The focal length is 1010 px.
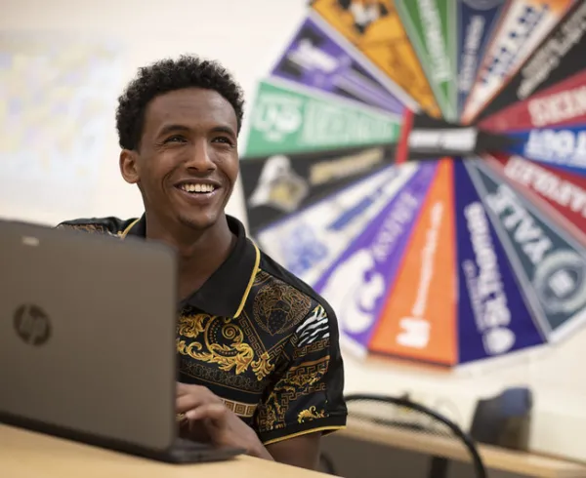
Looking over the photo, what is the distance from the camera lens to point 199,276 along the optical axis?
5.55ft

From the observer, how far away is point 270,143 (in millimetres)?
3641

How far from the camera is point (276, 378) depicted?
5.38 feet

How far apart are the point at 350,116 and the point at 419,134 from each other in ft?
0.88

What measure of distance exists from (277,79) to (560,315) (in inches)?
52.2

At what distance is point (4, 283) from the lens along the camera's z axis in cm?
124

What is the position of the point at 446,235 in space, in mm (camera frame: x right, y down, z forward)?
(497, -11, 3264)

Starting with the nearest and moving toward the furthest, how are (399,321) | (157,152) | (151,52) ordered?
(157,152)
(399,321)
(151,52)

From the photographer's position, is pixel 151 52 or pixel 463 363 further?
pixel 151 52

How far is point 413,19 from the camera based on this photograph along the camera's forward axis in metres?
3.38

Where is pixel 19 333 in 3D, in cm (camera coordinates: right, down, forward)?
(-33, 12, 123)

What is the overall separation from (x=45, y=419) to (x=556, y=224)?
216 centimetres

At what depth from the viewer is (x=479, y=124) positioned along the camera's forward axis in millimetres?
3244

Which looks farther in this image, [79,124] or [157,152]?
[79,124]

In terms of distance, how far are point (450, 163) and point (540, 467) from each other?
1.03m

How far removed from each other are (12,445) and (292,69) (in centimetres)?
259

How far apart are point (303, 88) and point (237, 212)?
507mm

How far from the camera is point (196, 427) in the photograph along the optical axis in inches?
55.6

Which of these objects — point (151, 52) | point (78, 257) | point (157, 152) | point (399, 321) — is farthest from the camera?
point (151, 52)

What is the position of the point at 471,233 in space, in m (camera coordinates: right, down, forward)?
(0.57, -0.02, 3.21)

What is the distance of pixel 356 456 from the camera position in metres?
3.19

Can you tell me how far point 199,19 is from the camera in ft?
12.8

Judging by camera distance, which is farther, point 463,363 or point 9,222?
point 463,363
